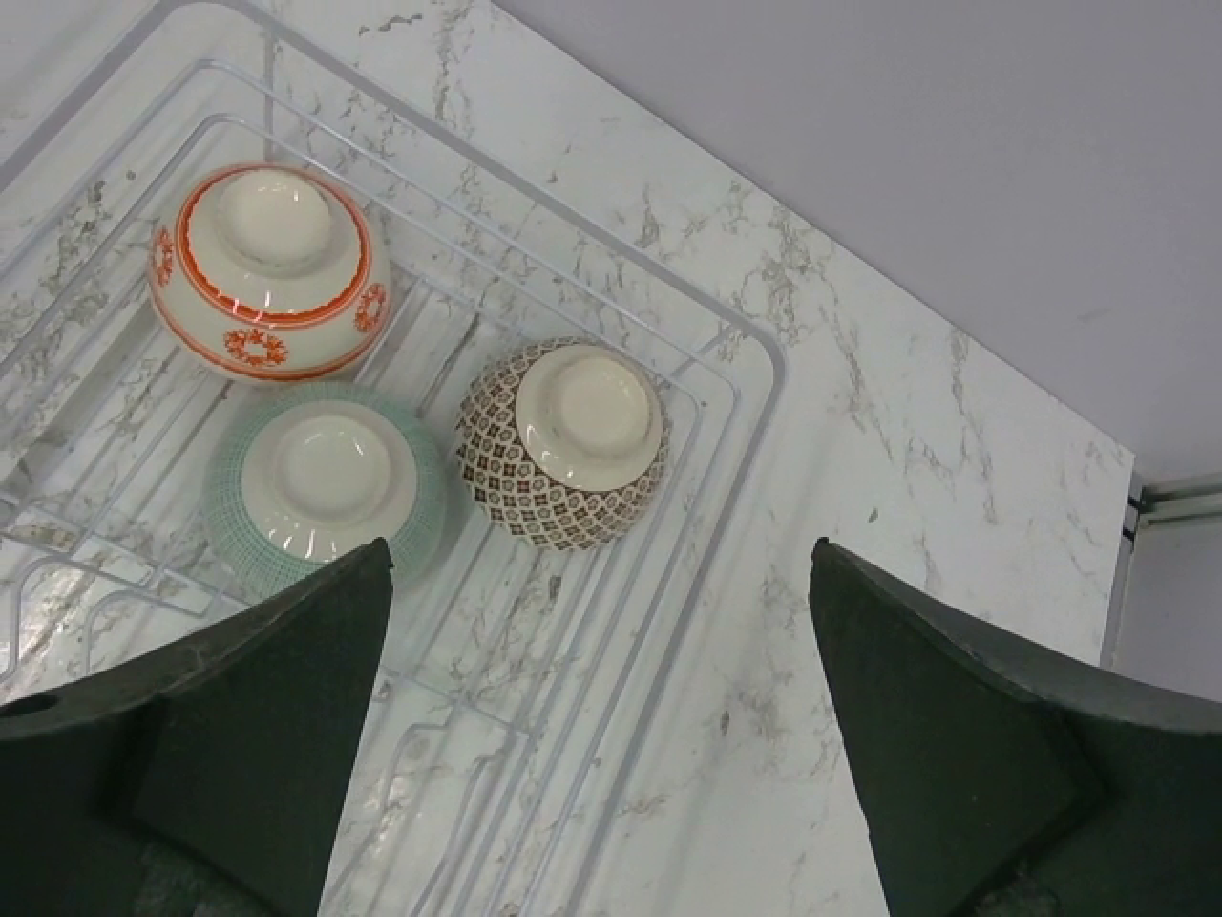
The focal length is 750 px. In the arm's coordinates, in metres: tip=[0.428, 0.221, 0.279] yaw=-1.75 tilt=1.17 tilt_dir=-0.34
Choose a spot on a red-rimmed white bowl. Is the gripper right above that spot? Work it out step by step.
Red-rimmed white bowl: pixel (270, 268)
Where the gripper would land: (423, 630)
Error right in the image ≈ -0.085 m
Error up in the image ≈ 0.149 m
Image right, in the arm's axes = (cos(yaw), sin(yaw)) = (cos(-1.75), sin(-1.75)) = (-0.178, -0.984)
Image up, in the arm's axes = (-sin(yaw), cos(yaw)) = (0.984, -0.178)
Move = error right × image right + error up × image up = -0.085 × (-0.178, -0.984) + 0.149 × (0.984, -0.178) = (0.162, 0.057) m
Target = tip + move = (0.428, 0.221) + (0.162, 0.057) = (0.590, 0.278) m
Distance to move = √(0.162² + 0.057²) = 0.172 m
Lined up (within 0.02 m)? 0.172 ≥ 0.02, so no
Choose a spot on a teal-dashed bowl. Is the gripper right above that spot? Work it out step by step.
Teal-dashed bowl: pixel (264, 568)
Where the gripper would land: (423, 630)
Error right in the image ≈ -0.075 m
Error up in the image ≈ 0.022 m
Image right, in the arm's axes = (cos(yaw), sin(yaw)) = (cos(-1.75), sin(-1.75)) = (-0.178, -0.984)
Image up, in the arm's axes = (-sin(yaw), cos(yaw)) = (0.984, -0.178)
Move = error right × image right + error up × image up = -0.075 × (-0.178, -0.984) + 0.022 × (0.984, -0.178) = (0.035, 0.070) m
Target = tip + move = (0.428, 0.221) + (0.035, 0.070) = (0.463, 0.291) m
Distance to move = √(0.035² + 0.070²) = 0.078 m
Lined up (within 0.02 m)? 0.078 ≥ 0.02, so no
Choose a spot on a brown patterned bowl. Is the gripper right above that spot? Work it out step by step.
Brown patterned bowl: pixel (562, 421)
Where the gripper would land: (423, 630)
Error right in the image ≈ 0.046 m
Error up in the image ≈ 0.091 m
Image right, in the arm's axes = (cos(yaw), sin(yaw)) = (cos(-1.75), sin(-1.75)) = (-0.178, -0.984)
Image up, in the arm's axes = (-sin(yaw), cos(yaw)) = (0.984, -0.178)
Move = error right × image right + error up × image up = 0.046 × (-0.178, -0.984) + 0.091 × (0.984, -0.178) = (0.081, -0.061) m
Target = tip + move = (0.428, 0.221) + (0.081, -0.061) = (0.509, 0.160) m
Distance to move = √(0.081² + (-0.061)²) = 0.101 m
Lined up (within 0.02 m)? 0.101 ≥ 0.02, so no
